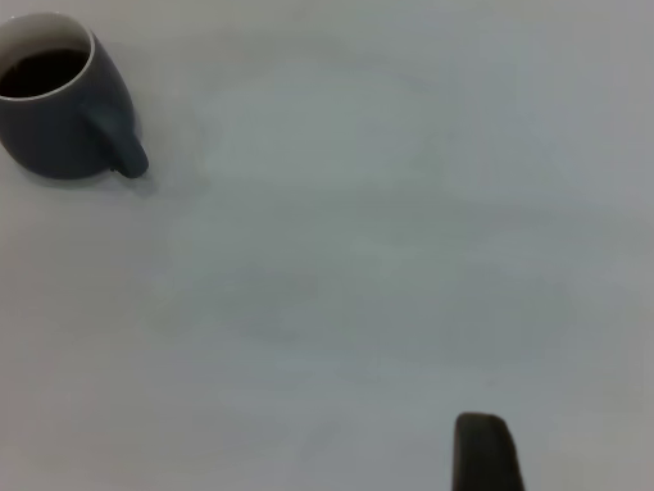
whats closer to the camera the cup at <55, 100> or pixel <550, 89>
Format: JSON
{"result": "cup at <55, 100>"}
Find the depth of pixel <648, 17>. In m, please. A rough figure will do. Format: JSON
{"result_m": 0.67}
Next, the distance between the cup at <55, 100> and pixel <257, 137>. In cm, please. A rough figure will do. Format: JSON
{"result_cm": 15}
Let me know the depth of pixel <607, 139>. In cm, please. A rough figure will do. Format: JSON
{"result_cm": 61}
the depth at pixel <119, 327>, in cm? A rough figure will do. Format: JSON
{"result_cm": 53}
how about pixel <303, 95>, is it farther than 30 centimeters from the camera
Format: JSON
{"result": true}
